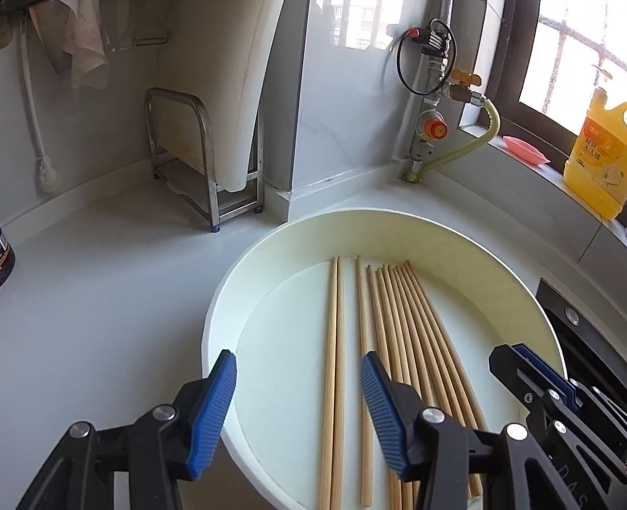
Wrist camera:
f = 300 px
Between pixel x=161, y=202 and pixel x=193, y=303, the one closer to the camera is pixel x=193, y=303.
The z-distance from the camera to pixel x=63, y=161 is 0.325m.
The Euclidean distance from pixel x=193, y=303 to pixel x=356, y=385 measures 0.178m.
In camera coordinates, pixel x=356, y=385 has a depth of 0.210m.
